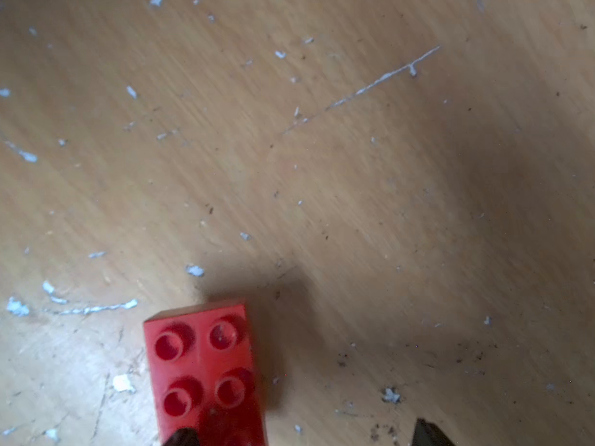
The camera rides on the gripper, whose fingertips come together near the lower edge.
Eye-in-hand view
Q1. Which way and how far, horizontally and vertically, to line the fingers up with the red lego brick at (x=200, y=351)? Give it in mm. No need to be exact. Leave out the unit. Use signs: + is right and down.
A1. (-30, -19)

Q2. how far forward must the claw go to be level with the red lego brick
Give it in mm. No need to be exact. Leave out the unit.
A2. 15

